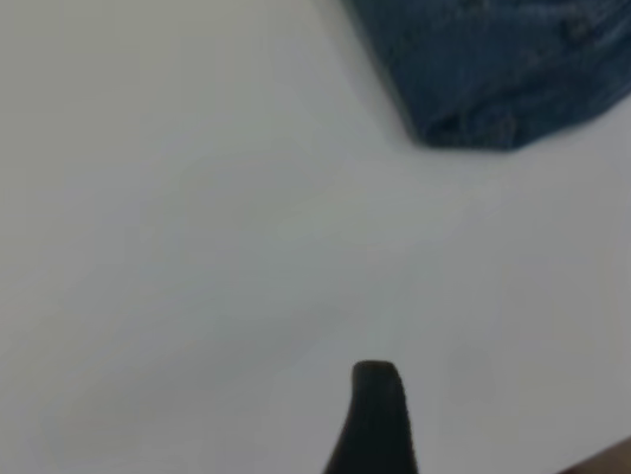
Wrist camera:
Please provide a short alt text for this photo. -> A dark blue cloth item lies on a pale surface, with a dark gripper finger at the bottom edge.
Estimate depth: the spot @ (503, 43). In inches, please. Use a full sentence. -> The spot @ (503, 43) appears at a camera distance of 20.0 inches.
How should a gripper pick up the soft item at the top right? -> Pinch a raised fold gently, then lift slowly.
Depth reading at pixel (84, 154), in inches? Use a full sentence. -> Pixel (84, 154) sits 21.1 inches from the camera.
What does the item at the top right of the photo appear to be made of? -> Dark blue fabric, possibly denim.
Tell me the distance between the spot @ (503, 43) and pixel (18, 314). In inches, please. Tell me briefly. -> Straight-line distance, the spot @ (503, 43) to pixel (18, 314): 14.8 inches.
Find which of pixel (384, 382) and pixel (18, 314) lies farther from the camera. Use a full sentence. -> Of pixel (384, 382) and pixel (18, 314), the camera is farther from pixel (18, 314).
